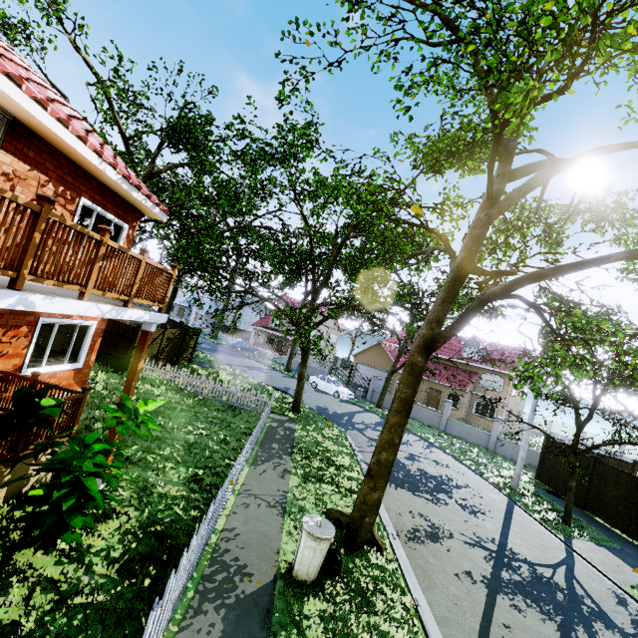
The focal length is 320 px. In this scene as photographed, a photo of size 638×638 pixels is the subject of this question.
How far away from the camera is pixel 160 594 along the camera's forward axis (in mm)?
4730

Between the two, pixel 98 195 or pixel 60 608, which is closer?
pixel 60 608

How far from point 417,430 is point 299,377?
415 inches

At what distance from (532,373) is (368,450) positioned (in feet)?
28.2

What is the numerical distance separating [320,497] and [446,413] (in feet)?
65.1

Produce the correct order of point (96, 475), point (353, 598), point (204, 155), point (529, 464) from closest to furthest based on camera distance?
1. point (96, 475)
2. point (353, 598)
3. point (204, 155)
4. point (529, 464)

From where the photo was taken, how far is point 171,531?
5.91 m

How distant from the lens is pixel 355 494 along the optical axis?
9.89m

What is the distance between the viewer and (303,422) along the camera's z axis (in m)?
16.5

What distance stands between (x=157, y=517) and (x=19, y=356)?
4.80 metres

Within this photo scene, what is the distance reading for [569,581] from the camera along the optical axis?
28.3 ft

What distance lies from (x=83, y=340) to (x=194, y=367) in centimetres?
1233

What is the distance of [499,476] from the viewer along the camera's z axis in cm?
1714

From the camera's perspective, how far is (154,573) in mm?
5031

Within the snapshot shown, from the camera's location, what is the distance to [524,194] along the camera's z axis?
728 centimetres

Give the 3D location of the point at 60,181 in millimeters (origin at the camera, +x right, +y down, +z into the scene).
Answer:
(-5648, -2993, 6965)

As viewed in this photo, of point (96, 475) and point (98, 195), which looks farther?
point (98, 195)

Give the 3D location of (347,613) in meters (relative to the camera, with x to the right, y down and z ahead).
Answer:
(0.48, 4.97, 5.38)

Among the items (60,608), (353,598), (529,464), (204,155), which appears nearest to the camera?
(60,608)

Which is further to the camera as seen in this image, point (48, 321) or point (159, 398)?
point (159, 398)

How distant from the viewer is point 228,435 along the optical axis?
1141cm

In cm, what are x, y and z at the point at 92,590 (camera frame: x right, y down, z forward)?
(-309, 370, 434)

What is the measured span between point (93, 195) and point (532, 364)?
38.9ft
